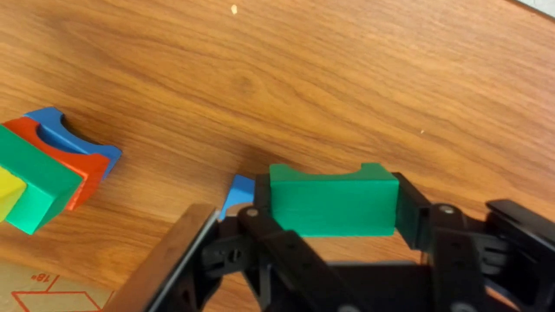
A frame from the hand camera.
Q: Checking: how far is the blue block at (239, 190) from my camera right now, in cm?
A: 23.9
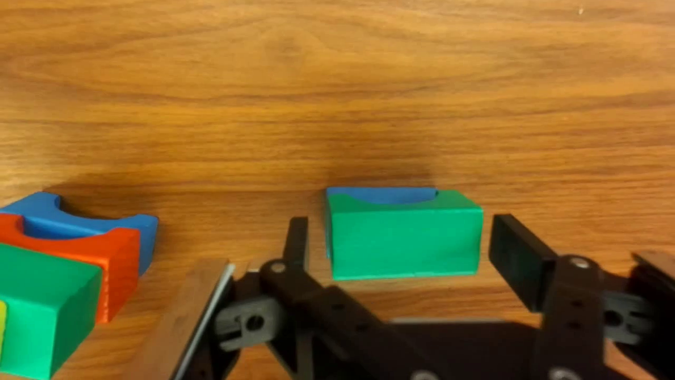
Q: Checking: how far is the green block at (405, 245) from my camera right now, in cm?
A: 15.6
